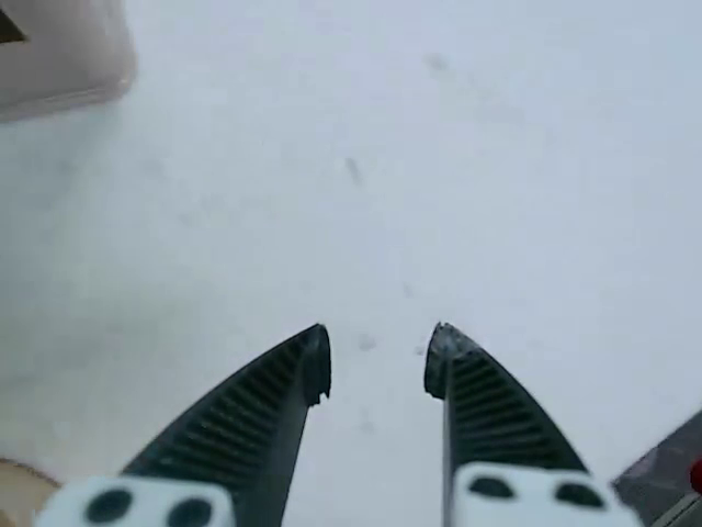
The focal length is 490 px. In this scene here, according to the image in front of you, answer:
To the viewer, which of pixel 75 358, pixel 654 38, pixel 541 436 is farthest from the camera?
pixel 654 38

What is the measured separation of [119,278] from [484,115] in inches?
7.88

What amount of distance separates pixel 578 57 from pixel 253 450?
27.8cm

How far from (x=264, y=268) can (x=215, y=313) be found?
31mm

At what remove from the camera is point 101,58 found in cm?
19.8

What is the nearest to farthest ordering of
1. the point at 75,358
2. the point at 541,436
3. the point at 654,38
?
the point at 541,436, the point at 75,358, the point at 654,38

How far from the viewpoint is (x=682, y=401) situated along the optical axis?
27.4 centimetres

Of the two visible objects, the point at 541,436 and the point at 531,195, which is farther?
the point at 531,195

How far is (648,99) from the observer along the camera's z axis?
0.285 metres

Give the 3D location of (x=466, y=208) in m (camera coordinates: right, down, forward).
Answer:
(0.055, -0.029, 0.260)

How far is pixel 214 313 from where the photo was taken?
0.234 metres

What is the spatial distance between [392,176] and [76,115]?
5.94 inches

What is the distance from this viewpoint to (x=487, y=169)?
0.864 ft

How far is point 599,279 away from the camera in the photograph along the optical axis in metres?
0.270

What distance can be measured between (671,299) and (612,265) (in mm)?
41

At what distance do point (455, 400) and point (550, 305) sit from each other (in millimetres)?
183

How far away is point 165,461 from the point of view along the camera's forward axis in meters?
0.084

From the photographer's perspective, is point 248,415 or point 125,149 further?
point 125,149

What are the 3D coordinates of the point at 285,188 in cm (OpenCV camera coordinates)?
(-3.7, -3.7, 24.4)

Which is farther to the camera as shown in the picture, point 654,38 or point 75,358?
point 654,38

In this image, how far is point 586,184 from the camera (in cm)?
27.3

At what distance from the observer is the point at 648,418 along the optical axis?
270mm

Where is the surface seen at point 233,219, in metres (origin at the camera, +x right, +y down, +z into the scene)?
(-0.062, -0.022, 0.239)
